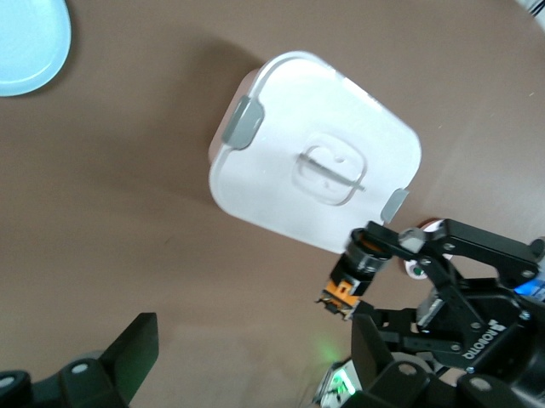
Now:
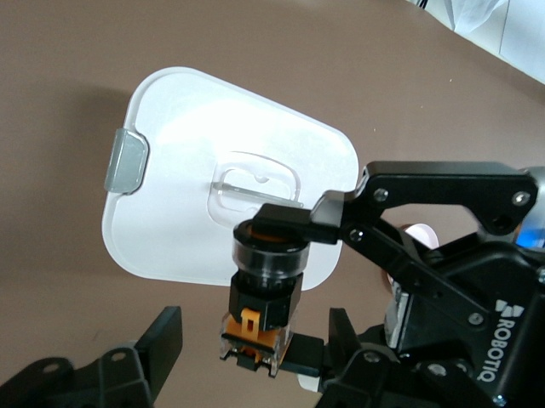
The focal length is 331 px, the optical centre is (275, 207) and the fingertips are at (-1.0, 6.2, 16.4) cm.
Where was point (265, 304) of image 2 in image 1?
[356, 282]
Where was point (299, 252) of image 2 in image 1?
[386, 260]
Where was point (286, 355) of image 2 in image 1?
[354, 309]
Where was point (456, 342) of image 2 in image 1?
[459, 333]
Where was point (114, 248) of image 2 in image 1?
[216, 189]
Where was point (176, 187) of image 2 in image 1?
[273, 152]
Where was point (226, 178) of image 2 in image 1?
[311, 153]
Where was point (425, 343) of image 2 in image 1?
[440, 329]
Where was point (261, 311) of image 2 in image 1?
[353, 285]
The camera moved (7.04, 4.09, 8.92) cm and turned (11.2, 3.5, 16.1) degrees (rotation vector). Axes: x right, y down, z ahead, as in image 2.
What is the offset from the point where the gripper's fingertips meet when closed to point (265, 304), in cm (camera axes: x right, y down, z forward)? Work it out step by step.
Same point in image 1: (356, 282)
Lens distortion: small
Without the rotation = (356, 282) rotated by (-11.2, -3.5, -16.1) degrees = (367, 327)
Disparity in x = 367 − 265 = 102 px
Pixels from centre = 367 − 275 = 92 px
Depth = (focal length × move right − pixels from centre × move ahead) ÷ disparity = (331 × 7.04 − 92 × 8.92) ÷ 102 = (2330.24 − 820.64) ÷ 102 = 1509.6 ÷ 102 = 14.8 cm
Right of the camera = (x − centre x) × depth ÷ focal length = (265 − 275) × 14.8 ÷ 331 = -0.4 cm
Down from the camera = (y − centre y) × depth ÷ focal length = (304 − 207) × 14.8 ÷ 331 = 4.3 cm
From the fingertips = (right, down, depth) − fingertips = (-0.4, 4.3, 14.8) − (-1.0, 6.2, 16.4) = (0.6, -1.9, -1.6) cm
If I closed now, would that point be between the fingertips? no
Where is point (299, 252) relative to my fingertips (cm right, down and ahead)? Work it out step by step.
Same point in image 1: (386, 260)
Lens distortion: small
Without the rotation = (386, 260) rotated by (-11.2, -3.5, -16.1) degrees = (388, 295)
Disparity in x = 388 − 299 = 89 px
Pixels from centre = 388 − 275 = 113 px
Depth = (focal length × move right − pixels from centre × move ahead) ÷ disparity = (331 × 7.04 − 113 × 8.92) ÷ 89 = (2330.24 − 1007.96) ÷ 89 = 1322.28 ÷ 89 = 14.9 cm
Right of the camera = (x − centre x) × depth ÷ focal length = (299 − 275) × 14.9 ÷ 331 = 1.1 cm
Down from the camera = (y − centre y) × depth ÷ focal length = (252 − 207) × 14.9 ÷ 331 = 2.0 cm
From the fingertips = (right, down, depth) − fingertips = (1.1, 2.0, 14.9) − (-1.0, 6.2, 16.4) = (2.1, -4.2, -1.5) cm
If I closed now, would that point be between the fingertips? no
